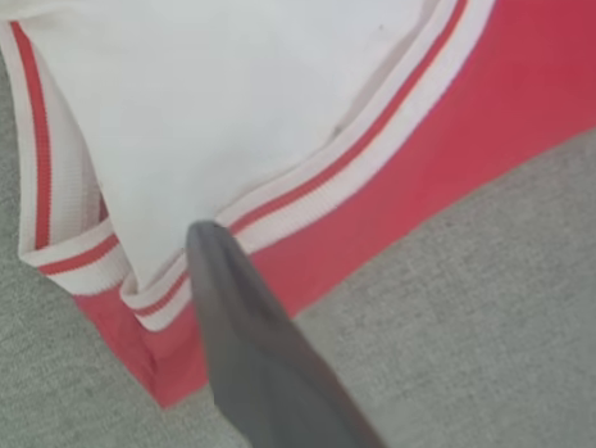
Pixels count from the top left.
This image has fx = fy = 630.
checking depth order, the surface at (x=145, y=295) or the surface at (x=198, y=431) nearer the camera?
surface at (x=145, y=295)
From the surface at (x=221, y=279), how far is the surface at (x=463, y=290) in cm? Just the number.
12.6
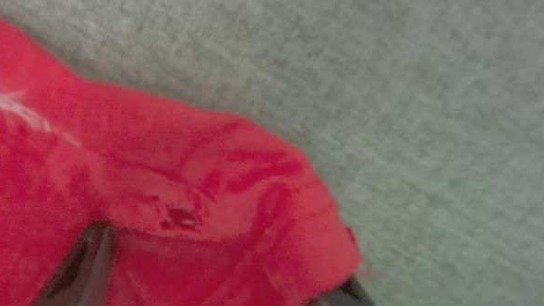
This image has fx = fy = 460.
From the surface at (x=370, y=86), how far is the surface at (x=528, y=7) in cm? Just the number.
3.3
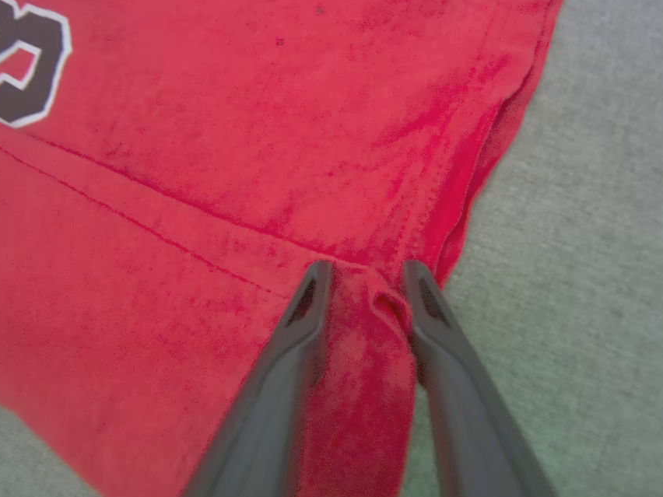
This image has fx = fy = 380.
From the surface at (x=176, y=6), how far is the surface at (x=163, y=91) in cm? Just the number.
3.6
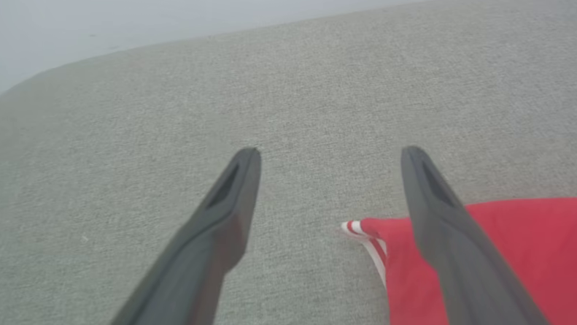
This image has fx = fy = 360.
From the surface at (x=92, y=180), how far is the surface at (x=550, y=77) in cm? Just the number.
38.0
